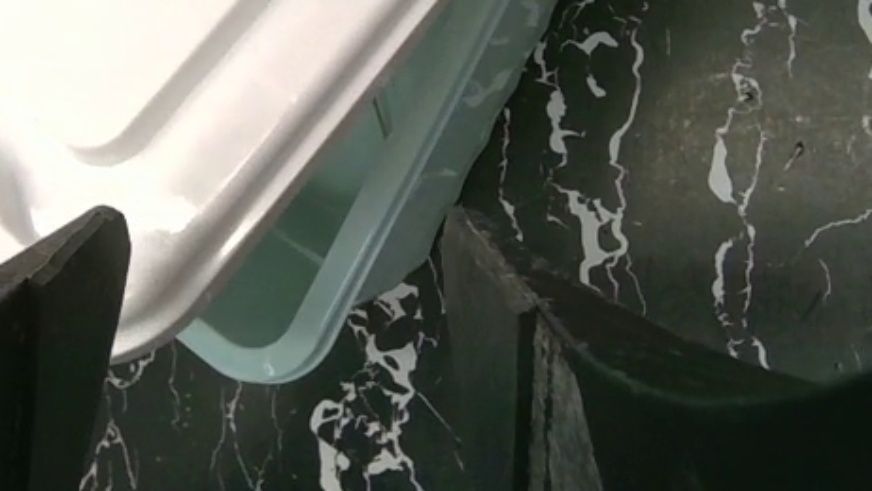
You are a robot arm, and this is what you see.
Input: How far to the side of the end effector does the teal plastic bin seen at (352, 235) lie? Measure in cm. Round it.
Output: right 2 centimeters
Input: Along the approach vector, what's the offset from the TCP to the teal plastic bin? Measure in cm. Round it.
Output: 6 centimeters
